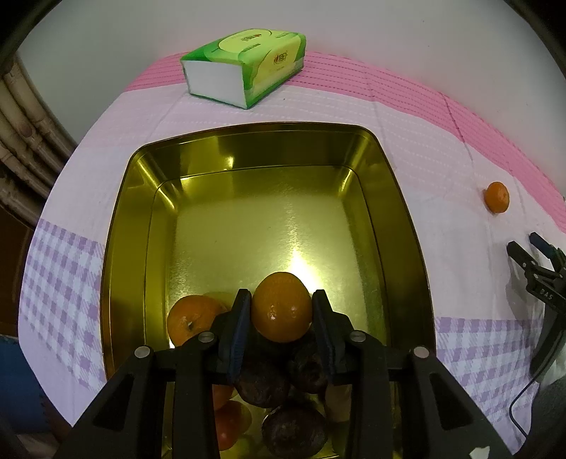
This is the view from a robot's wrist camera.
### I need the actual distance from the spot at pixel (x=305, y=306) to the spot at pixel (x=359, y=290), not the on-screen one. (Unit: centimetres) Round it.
5 centimetres

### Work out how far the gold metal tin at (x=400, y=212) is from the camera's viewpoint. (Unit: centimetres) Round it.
11 centimetres

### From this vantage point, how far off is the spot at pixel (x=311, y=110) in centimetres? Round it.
21 centimetres

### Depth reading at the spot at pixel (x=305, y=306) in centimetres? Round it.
11 centimetres

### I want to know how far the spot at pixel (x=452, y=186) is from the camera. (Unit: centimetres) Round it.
18 centimetres

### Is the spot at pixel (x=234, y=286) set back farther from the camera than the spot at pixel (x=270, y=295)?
yes

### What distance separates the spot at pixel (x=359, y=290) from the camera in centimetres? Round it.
14 centimetres

